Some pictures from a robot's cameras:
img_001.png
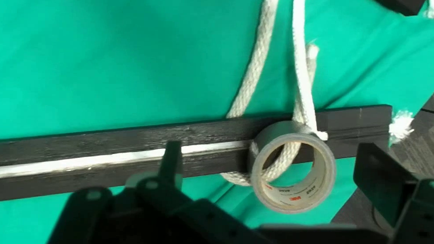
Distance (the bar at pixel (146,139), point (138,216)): 276 millimetres.
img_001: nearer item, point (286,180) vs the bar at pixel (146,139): The bar at pixel (146,139).
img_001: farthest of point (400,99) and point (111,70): Point (400,99).
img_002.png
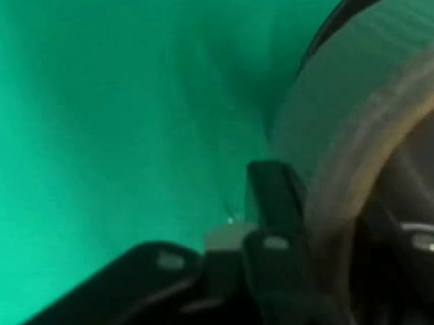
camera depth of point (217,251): 135 millimetres.
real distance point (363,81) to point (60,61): 189 millimetres.
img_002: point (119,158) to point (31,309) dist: 76 millimetres.
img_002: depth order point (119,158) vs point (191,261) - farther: Point (119,158).
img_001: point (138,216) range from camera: 112 millimetres.
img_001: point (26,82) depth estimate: 356 millimetres.
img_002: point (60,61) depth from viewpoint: 304 millimetres.
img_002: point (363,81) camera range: 143 millimetres.
